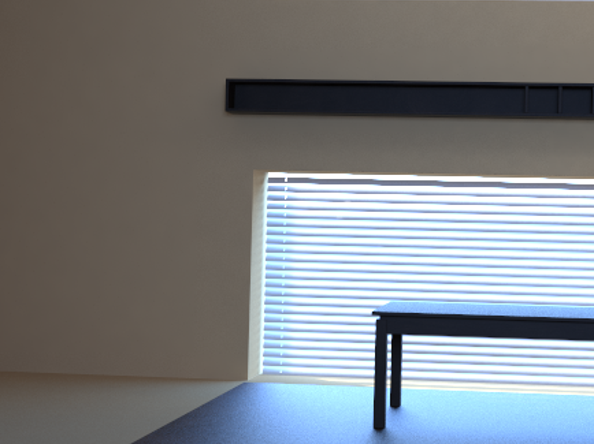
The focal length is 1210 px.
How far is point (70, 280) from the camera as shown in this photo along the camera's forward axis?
832 cm

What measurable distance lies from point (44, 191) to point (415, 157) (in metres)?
2.52

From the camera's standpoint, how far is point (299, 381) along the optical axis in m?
8.05

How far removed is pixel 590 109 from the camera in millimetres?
7649

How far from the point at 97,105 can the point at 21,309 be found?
1469mm

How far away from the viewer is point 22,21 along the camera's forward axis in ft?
27.6

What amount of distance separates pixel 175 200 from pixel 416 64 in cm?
184

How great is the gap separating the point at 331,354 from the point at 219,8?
8.07 feet

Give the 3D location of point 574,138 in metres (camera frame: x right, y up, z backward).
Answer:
(1.79, 0.54, -7.70)

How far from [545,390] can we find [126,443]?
3157mm

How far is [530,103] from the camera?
7.72 metres

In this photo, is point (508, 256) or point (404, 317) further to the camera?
point (508, 256)

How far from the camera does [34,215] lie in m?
8.37

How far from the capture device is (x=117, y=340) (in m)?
8.26

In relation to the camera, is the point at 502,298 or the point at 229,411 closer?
the point at 229,411

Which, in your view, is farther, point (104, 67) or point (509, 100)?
point (104, 67)

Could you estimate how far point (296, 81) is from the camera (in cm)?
783

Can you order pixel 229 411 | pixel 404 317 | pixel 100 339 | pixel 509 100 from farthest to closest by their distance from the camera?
1. pixel 100 339
2. pixel 509 100
3. pixel 229 411
4. pixel 404 317

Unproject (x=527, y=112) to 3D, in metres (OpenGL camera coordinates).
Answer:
(1.46, 0.69, -7.56)

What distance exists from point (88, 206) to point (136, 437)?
2726 mm

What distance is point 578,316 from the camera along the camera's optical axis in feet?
20.2

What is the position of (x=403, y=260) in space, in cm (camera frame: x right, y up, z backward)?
(73, -26, -827)

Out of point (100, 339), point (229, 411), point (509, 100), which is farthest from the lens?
point (100, 339)
